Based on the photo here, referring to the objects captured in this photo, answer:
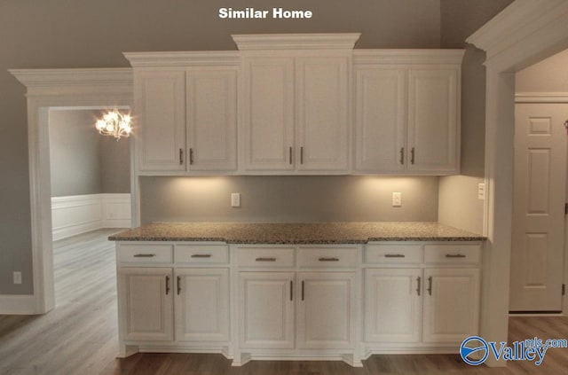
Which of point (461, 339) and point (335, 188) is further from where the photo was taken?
point (335, 188)

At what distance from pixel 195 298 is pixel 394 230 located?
1758 millimetres

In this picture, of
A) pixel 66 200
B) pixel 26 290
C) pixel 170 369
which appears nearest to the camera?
pixel 170 369

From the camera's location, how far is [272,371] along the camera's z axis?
7.91 ft

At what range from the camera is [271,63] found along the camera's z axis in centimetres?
276

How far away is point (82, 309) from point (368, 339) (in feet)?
9.90

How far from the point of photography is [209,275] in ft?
8.34

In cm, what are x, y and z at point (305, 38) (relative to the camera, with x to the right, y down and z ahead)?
(18, -124, 270)

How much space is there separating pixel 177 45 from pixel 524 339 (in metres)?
4.25

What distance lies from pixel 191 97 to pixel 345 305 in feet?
7.05

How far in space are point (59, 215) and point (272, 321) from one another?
253 inches

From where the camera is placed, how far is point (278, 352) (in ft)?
8.28

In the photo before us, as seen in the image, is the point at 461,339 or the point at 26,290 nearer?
the point at 461,339

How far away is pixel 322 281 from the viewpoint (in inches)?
98.3

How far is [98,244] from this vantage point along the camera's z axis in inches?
259

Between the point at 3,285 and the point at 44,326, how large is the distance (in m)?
0.78

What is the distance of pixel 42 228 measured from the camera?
11.2 feet

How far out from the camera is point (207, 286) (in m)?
2.54

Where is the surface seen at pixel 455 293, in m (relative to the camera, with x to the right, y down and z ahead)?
(1.35, 0.84, 2.54)

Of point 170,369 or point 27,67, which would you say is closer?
point 170,369

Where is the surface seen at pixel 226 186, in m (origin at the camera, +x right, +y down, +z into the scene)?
(-0.57, -0.01, 3.21)

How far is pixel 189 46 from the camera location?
3223 mm

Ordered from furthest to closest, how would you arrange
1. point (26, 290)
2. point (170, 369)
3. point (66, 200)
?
point (66, 200)
point (26, 290)
point (170, 369)
